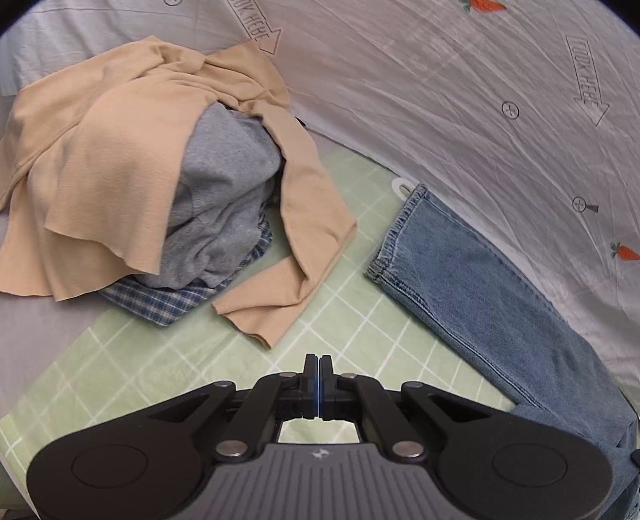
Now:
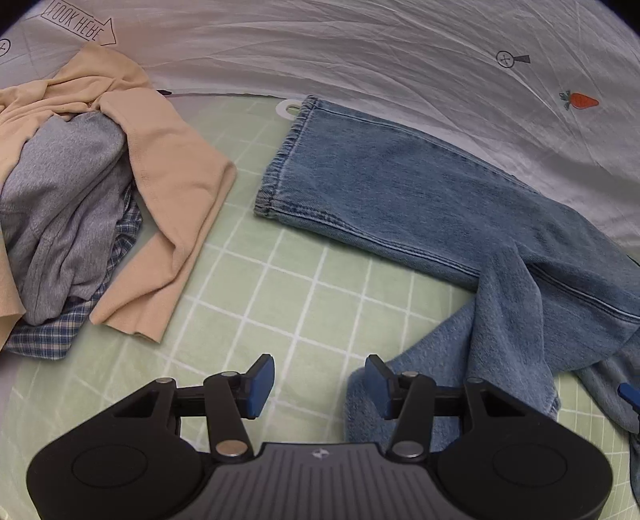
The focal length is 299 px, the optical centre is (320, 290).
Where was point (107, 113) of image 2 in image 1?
[269, 129]
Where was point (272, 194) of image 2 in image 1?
[386, 266]
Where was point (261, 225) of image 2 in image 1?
[367, 285]
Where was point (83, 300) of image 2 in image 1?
[206, 286]
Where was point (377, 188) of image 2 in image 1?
[453, 285]
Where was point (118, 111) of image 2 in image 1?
[279, 133]
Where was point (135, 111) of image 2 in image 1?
[291, 139]
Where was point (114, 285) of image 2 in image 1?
[244, 286]
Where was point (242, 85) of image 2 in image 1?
[368, 147]
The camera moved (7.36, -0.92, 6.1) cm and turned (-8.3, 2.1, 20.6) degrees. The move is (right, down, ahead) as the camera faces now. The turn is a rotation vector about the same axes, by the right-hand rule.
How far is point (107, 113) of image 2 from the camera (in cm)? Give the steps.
Match in image 1: (269, 129)
Lens distortion: too large to triangulate
Depth ~ 18.9 cm
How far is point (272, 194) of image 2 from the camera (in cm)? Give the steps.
Match in image 1: (386, 266)
Lens distortion: small
With the camera's turn undone = (386, 266) rotated by (8.3, -2.1, -20.6) degrees = (356, 202)
Parallax in x = 356 - 272 = 84 px
Pixels from centre = 356 - 320 = 36 px
Depth = (focal length * move right - pixels from centre * move ahead) / parallax = (299 * 7.36 - 36 * 6.1) / 84 = (2200.64 - 219.6) / 84 = 1981.04 / 84 = 23.6 cm
